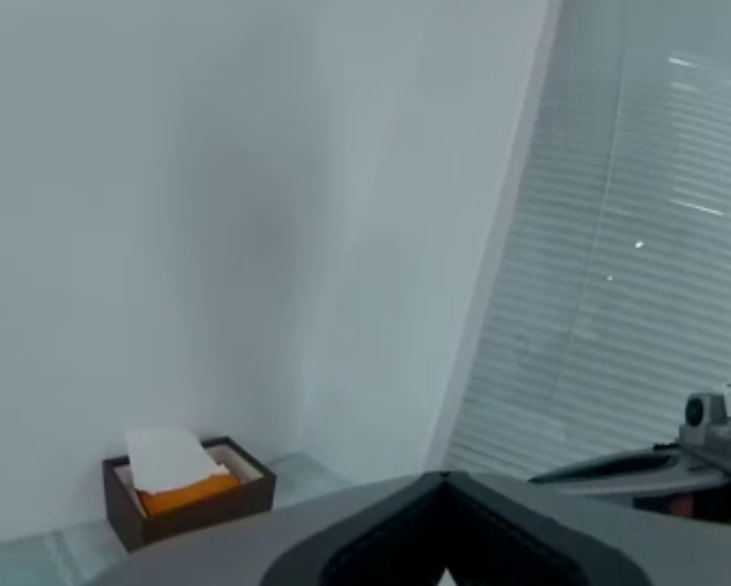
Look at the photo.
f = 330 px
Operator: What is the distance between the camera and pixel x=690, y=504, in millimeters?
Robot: 77 millimeters.
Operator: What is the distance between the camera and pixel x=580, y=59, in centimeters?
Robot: 54.4 centimeters.
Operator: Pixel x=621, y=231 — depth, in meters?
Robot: 0.461 meters.
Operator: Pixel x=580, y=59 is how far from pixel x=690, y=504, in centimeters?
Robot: 84.1 centimeters.
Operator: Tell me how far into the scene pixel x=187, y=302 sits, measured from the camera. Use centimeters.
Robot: 45.7 centimeters.
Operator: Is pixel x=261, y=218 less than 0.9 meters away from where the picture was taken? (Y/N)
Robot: Y.
